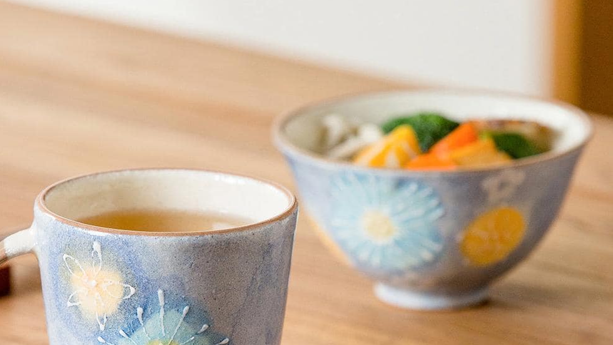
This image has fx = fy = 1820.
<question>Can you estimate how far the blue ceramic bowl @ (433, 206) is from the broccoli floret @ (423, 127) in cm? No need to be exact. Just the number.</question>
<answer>4</answer>
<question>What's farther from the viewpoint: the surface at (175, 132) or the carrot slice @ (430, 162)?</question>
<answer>surface at (175, 132)</answer>
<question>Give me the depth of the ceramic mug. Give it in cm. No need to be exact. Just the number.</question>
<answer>58</answer>
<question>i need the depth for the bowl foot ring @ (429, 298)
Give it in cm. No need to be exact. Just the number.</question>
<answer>77</answer>
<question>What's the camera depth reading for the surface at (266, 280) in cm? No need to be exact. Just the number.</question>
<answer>60</answer>
